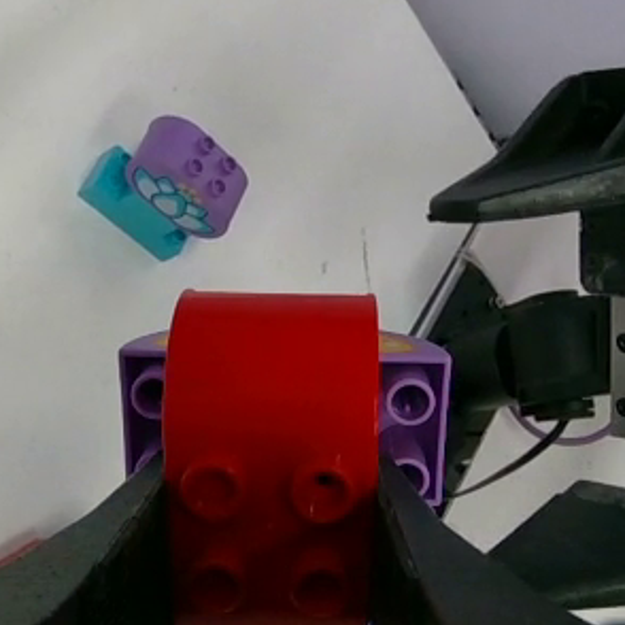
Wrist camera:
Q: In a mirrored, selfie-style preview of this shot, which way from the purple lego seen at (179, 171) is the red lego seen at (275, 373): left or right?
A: Left
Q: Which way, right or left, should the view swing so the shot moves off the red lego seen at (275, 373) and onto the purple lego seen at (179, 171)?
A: Left
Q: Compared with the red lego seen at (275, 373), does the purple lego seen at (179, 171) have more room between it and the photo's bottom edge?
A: Yes
